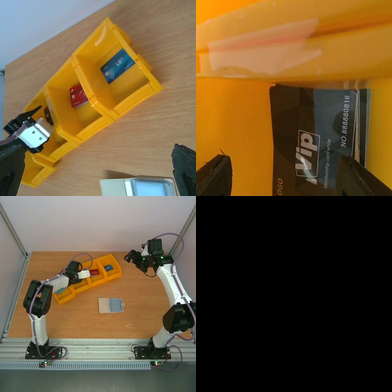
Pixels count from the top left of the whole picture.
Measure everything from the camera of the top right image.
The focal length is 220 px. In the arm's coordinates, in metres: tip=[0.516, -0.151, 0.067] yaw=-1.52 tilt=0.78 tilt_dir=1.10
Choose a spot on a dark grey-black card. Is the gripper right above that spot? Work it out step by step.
Dark grey-black card: pixel (320, 144)
Spot straight below the gripper: (325, 146)
Error right in the image ≈ -0.003 m
Error up in the image ≈ 0.000 m
Image right, in the arm's axes = (cos(yaw), sin(yaw)) = (cos(-1.52), sin(-1.52)) = (0.051, -0.999)
Image up, in the arm's axes = (-sin(yaw), cos(yaw)) = (0.999, 0.051)
Move = error right × image right + error up × image up = -0.003 × (0.051, -0.999) + 0.000 × (0.999, 0.051) = (0.000, 0.003) m
Target = tip + move = (0.516, -0.151) + (0.000, 0.003) = (0.516, -0.148) m
Length of the move = √(0.000² + 0.003²) = 0.003 m
Lined up (within 0.02 m)? 0.003 < 0.02, so yes
